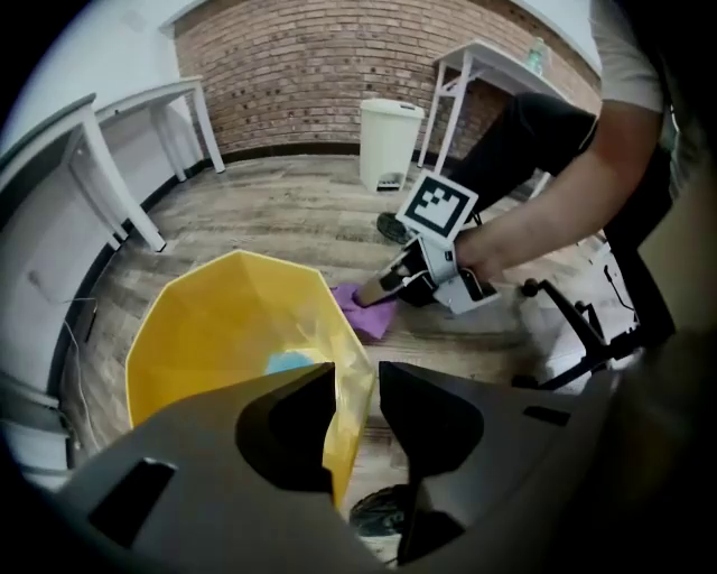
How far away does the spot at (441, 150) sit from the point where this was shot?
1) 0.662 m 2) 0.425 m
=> 1
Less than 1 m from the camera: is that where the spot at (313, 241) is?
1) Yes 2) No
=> 1
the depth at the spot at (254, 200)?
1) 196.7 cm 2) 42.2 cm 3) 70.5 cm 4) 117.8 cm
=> 3
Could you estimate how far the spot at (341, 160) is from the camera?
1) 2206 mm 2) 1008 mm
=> 2
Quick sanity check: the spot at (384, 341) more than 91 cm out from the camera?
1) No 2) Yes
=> 1
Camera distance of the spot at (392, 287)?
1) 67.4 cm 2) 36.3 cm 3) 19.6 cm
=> 3
